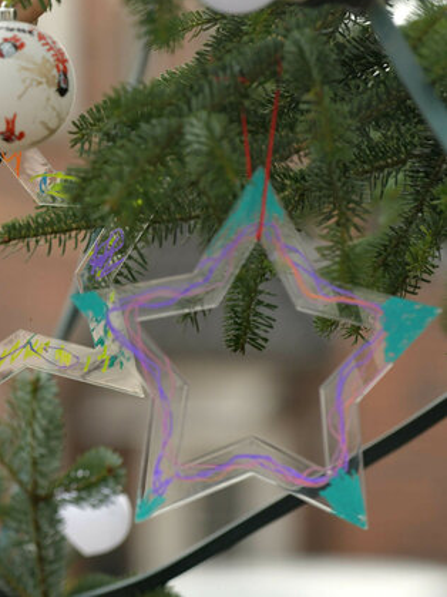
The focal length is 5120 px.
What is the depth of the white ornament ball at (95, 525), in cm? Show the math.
Edges: (61, 528), (132, 514)
Real span ≈ 5.9 cm
Span in the image = √((132 − 61)² + (528 − 514)²) = 72 px
Depth = focal length × real span / span in the image = 5120 × 5.9 / 72 = 419.6 cm
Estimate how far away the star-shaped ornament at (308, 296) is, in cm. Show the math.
Edges: (79, 310), (438, 310)
Real span ≈ 24.5 cm
Span in the image = 438 − 79 = 359 px
Depth = focal length × real span / span in the image = 5120 × 24.5 / 359 = 349.4 cm
